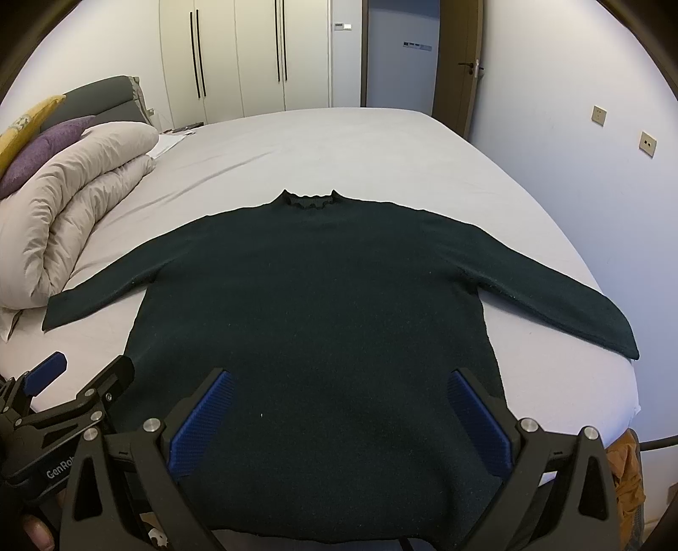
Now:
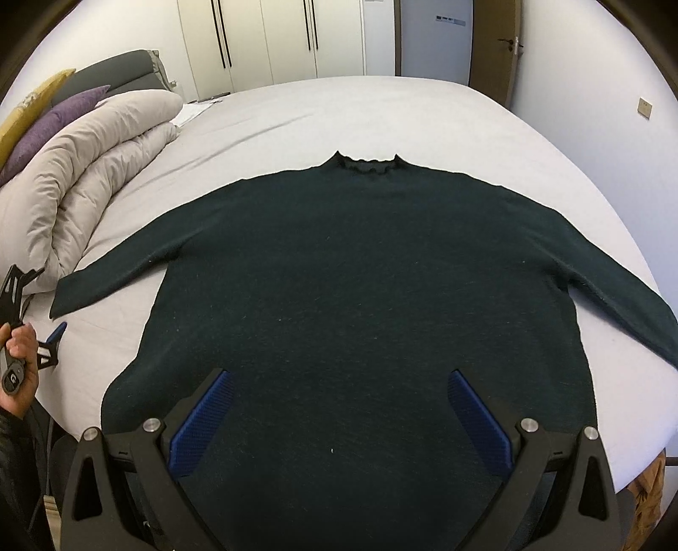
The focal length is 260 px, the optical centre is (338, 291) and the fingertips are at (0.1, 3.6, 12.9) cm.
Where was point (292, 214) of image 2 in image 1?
[243, 245]
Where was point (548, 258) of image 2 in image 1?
[455, 268]
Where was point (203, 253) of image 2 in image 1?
[175, 277]
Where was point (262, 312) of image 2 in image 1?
[218, 321]
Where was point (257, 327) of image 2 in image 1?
[214, 333]
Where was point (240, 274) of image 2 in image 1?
[202, 292]
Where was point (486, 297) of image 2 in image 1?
[390, 304]
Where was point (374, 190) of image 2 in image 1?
[312, 222]
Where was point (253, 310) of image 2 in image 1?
[211, 320]
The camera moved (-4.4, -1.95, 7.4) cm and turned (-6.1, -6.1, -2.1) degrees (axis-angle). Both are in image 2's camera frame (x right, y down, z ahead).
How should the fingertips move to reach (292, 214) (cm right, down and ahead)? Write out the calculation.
In image 1: (243, 245)
Lens distortion: too large to triangulate
Depth ≈ 29.2 cm
Right of the camera ≈ -5.4 cm
Down from the camera ≈ -9.1 cm
From the fingertips = (right, down, depth) - fingertips = (-5.4, -9.1, 29.2) - (0.1, 3.6, 12.9) = (-5.5, -12.7, 16.3) cm
Between the fingers? no
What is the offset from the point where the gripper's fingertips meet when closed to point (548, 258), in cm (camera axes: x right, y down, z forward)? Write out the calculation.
In image 1: (455, 268)
Lens distortion: too large to triangulate
Depth ≈ 22.0 cm
Right of the camera ≈ 23.7 cm
Down from the camera ≈ -3.8 cm
From the fingertips = (right, down, depth) - fingertips = (23.7, -3.8, 22.0) - (0.1, 3.6, 12.9) = (23.6, -7.4, 9.1) cm
Between the fingers? no
